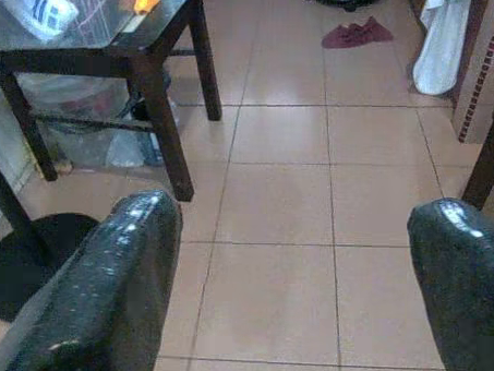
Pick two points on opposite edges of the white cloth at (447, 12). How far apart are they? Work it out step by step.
True size ≈ 11.6 cm
Edges: (425, 7), (467, 17)
Size in pixels = sqrt((467 - 425)^2 + (17 - 7)^2) = 43 px
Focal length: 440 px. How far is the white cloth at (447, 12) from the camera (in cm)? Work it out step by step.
Distance from the camera = focal length * true size / size in pixels = 440 * 11.6 / 43 = 118.7 cm
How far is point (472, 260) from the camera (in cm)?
7.4
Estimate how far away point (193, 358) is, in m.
0.83
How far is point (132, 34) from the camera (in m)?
0.85
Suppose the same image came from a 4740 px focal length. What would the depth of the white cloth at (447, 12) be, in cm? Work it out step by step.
Distance from the camera = focal length * true size / size in pixels = 4740 * 11.6 / 43 = 1278.7 cm
